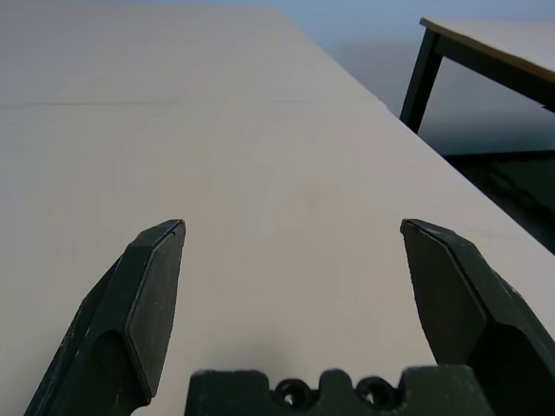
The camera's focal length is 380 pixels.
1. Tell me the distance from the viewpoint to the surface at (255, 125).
0.411 meters.
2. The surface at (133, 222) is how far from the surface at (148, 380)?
0.195 meters.
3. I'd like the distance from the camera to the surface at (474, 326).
0.085 meters.
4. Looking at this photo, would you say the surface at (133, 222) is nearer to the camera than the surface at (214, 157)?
Yes.
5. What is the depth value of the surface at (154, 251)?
0.099 meters.
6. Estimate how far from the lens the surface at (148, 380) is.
0.085 meters.
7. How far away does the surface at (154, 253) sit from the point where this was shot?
0.098 meters.
